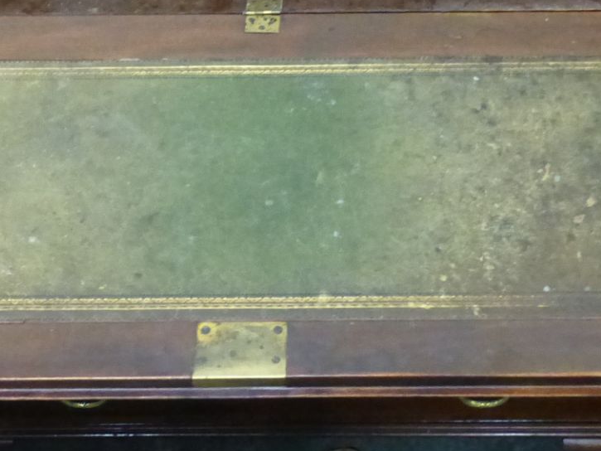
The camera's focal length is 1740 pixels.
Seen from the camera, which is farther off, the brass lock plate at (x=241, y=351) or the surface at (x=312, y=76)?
the surface at (x=312, y=76)

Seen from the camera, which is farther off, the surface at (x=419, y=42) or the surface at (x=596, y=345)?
the surface at (x=419, y=42)

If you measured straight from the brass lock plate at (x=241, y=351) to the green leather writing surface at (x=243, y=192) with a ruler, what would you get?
14 cm

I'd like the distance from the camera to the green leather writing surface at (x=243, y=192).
128 cm

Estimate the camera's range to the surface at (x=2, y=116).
134 cm

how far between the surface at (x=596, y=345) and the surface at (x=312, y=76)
32 cm

